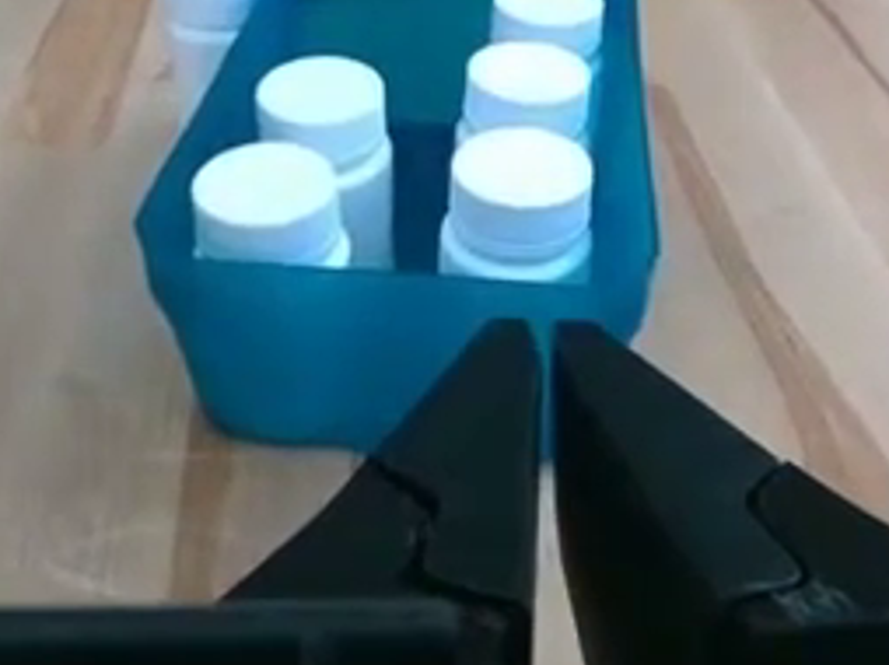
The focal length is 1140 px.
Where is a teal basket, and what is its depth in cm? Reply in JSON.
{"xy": [320, 348], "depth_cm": 27.4}
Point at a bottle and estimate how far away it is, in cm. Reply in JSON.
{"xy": [516, 229], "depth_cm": 27.5}
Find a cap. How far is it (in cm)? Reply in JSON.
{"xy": [267, 194], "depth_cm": 27.8}
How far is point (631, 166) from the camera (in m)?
0.314
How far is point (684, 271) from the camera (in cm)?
37.0
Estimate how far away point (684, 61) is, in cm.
49.0
